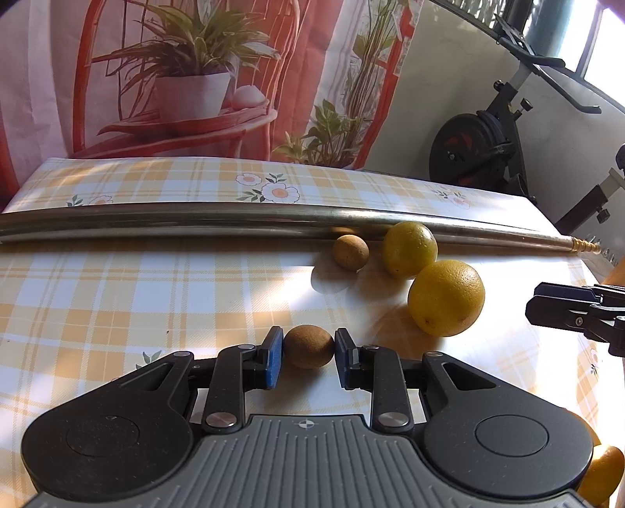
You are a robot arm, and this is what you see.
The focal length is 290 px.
[INFO] the spot at pixel column 433, row 400 depth: 75mm
[INFO] measured depth of the spot at pixel column 178, row 49: 323mm
[INFO] the spot at pixel column 264, row 365–the spot at pixel column 178, row 49 distance: 461mm
[INFO] less depth (the spot at pixel column 264, row 365 vs the spot at pixel column 524, row 372): the spot at pixel column 264, row 365
[INFO] nearest to cam (the spot at pixel column 285, row 345|the spot at pixel column 98, row 124): the spot at pixel column 285, row 345
[INFO] the spot at pixel column 513, row 77 depth estimate: 776mm
